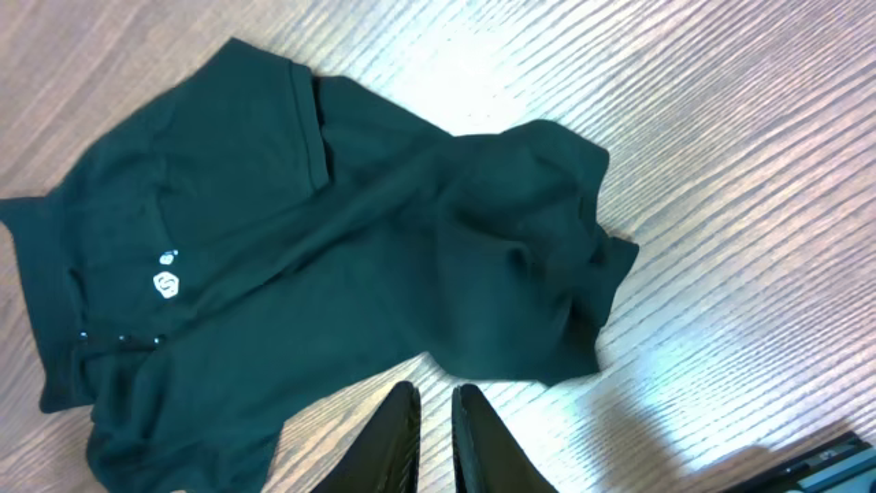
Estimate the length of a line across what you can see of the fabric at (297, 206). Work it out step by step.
Physical size ≈ 29.4 cm
Opposite edges: (239, 41), (358, 378)
Size in the image = sqrt((358 - 239)^2 + (378 - 41)^2) = 357 px
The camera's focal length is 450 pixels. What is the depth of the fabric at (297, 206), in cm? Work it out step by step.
Distance from the camera = focal length * physical size / size in the image = 450 * 29.4 / 357 = 37.1 cm
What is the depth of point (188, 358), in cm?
39.9
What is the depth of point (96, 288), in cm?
40.8
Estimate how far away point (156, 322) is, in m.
0.404
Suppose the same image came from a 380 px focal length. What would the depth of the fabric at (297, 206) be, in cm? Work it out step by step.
Distance from the camera = focal length * physical size / size in the image = 380 * 29.4 / 357 = 31.3 cm
